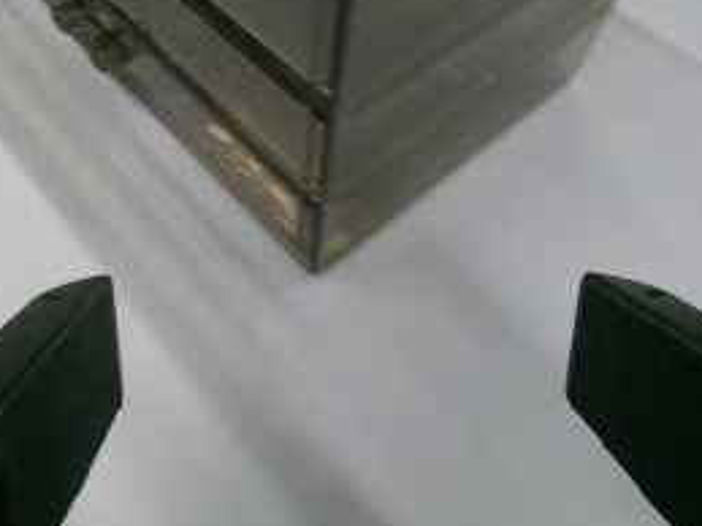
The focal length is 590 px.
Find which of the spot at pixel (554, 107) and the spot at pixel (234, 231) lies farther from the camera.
It's the spot at pixel (554, 107).
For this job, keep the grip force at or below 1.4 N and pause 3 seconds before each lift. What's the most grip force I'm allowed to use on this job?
1.4 N
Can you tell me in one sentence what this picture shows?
Two dark gripper fingers reach in from the sides over a pale surface, with the corner of a smoky, see-through box with drawer-like sections at the top.
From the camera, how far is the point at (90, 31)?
Its depth is about 19.6 centimeters.
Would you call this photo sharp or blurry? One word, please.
Blurry
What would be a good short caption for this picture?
Gripper facing a translucent box's corner
